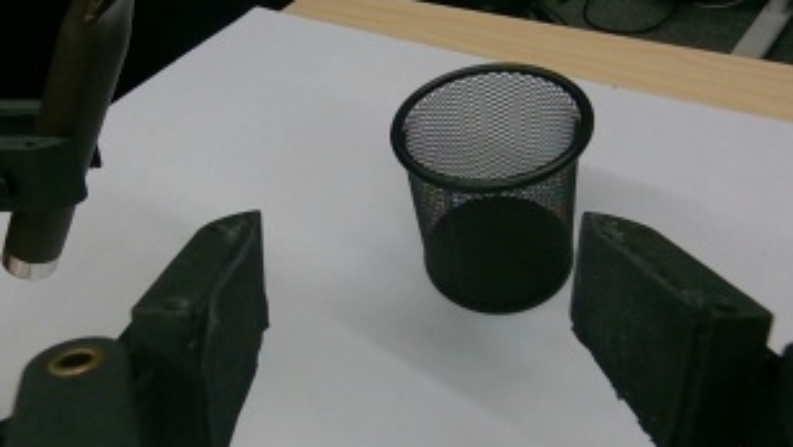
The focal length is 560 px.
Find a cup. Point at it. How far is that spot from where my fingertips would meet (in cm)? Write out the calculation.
Where the fingertips would meet: at (415, 248), depth: about 11.2 cm
Cup: at (492, 127), depth: about 29.6 cm
Ahead = object depth - fingertip depth = 29.6 - 11.2 = 18.4 cm
Right of the fingertips: about 5.5 cm
Down from the fingertips: about -5.3 cm
Straight-line distance = sqrt(ahead^2 + right^2 + down^2) = sqrt(18.4^2 + 5.5^2 + (-5.3)^2) = 19.9 cm
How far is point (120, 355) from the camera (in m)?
0.066
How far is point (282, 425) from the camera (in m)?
0.279
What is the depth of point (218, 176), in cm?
42.5
